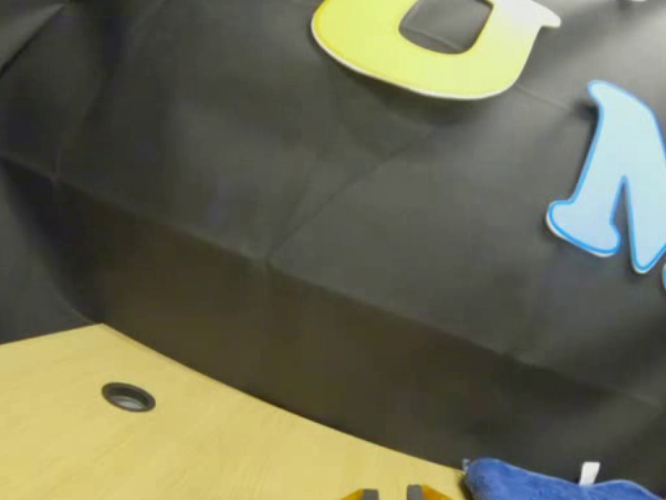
Query: How distant is the spot at (246, 412) from the spot at (284, 68) in inches?
Result: I get 20.1 inches.
Query: How far from the camera would you say the spot at (284, 68) is in inches?
Result: Around 20.9 inches.
Query: Along the viewing direction, how far away is the spot at (522, 437) in inches?
Result: About 18.6 inches from the camera.
Query: Distance of the spot at (183, 449) from the lens in inches?
Result: Somewhere near 12.5 inches.
Query: the depth at the spot at (246, 412) in inches?
Result: Depth: 18.0 inches.
Query: From this vantage point, how far off is the spot at (109, 284) in inches?
Result: Its depth is about 21.0 inches.
